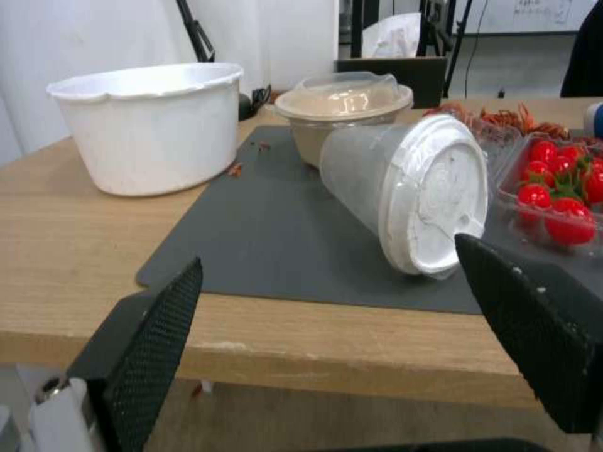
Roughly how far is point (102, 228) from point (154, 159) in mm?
77

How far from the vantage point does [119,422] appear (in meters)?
0.071

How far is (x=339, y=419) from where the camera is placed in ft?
3.228

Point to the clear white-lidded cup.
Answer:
(402, 189)

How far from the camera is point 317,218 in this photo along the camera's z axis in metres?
0.314

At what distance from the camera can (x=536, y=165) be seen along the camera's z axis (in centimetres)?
32.0

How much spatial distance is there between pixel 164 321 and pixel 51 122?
1.043m

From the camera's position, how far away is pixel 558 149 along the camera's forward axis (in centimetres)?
35.7

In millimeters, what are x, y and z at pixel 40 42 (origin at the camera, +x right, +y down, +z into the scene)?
(-672, -363, 779)

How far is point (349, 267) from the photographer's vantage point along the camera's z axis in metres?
0.252

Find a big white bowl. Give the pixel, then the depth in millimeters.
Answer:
(151, 126), 324 millimeters

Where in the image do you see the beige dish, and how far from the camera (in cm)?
(342,107), 34.6 cm

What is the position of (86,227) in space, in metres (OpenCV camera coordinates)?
(-0.230, -0.002, 0.326)

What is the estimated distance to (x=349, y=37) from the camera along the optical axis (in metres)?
1.655

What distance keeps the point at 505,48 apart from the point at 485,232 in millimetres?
2893

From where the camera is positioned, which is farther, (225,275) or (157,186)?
(157,186)

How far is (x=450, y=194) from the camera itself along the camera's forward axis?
203 mm

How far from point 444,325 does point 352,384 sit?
68 millimetres

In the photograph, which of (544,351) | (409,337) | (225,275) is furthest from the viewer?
(225,275)
